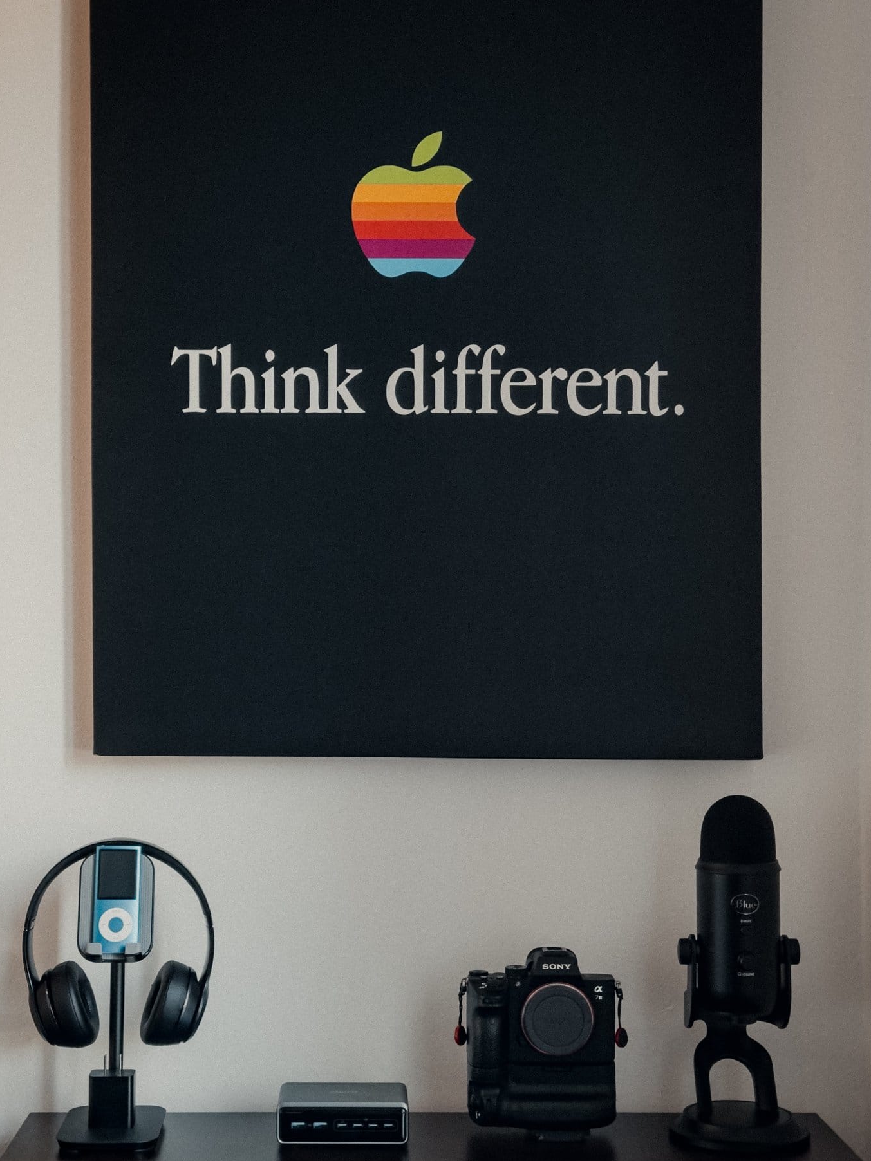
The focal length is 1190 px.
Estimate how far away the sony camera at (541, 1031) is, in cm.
141.5
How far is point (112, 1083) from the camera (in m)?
1.424
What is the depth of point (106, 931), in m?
1.424
